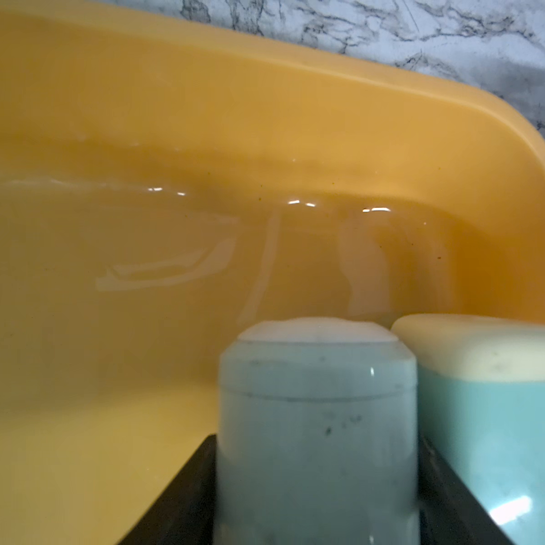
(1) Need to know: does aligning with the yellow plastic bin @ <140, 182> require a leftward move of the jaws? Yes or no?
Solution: Yes.
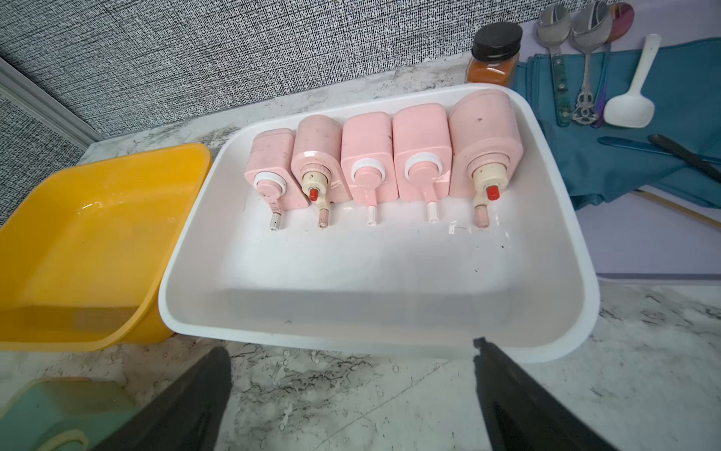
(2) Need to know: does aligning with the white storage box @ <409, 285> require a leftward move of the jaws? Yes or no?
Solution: No.
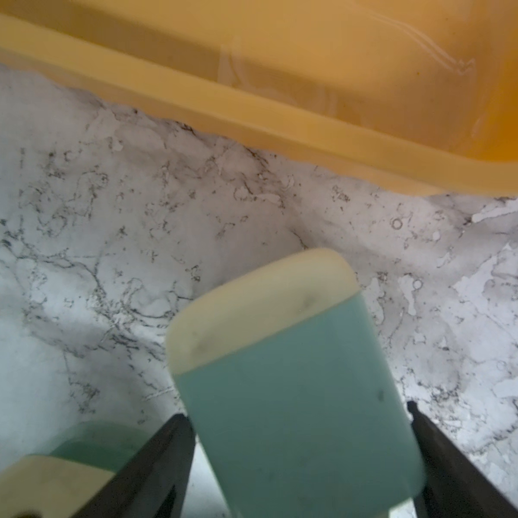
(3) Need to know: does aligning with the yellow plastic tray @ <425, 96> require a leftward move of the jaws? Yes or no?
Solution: No.
